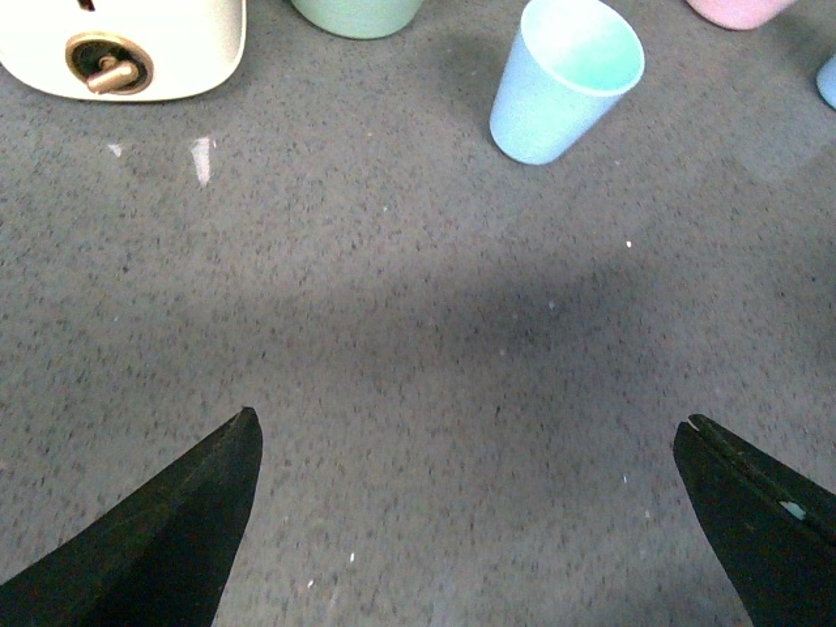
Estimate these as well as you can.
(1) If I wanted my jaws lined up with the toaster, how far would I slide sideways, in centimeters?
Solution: 14.6 centimeters to the left
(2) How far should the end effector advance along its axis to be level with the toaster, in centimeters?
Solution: approx. 21.2 centimeters
